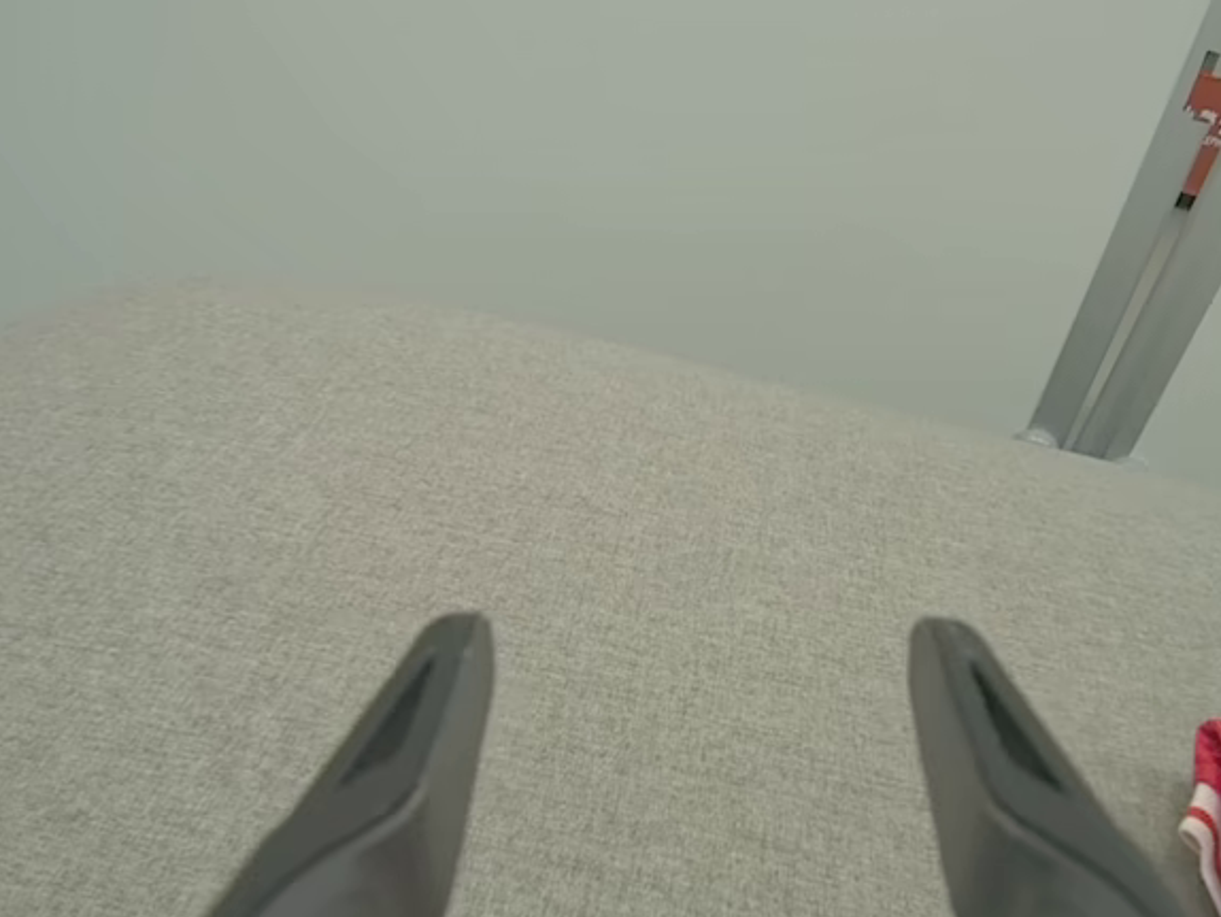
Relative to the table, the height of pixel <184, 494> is 0.0 centimeters.
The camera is 19.5 centimeters above the table.
